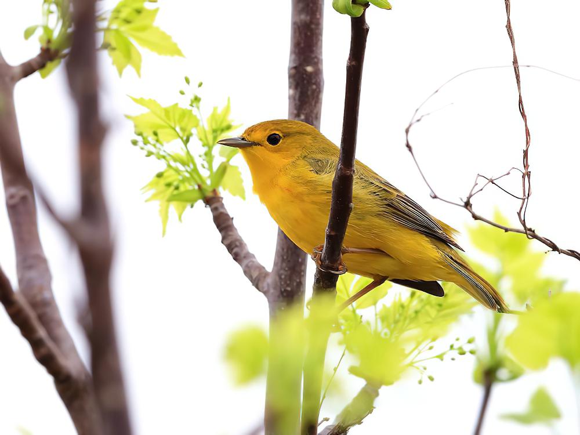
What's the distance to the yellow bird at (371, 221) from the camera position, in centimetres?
35.9 centimetres
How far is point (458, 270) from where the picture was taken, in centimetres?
35.8 centimetres
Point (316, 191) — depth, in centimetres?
35.1 centimetres
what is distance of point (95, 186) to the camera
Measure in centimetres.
18.7 centimetres
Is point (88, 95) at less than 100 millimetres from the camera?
no
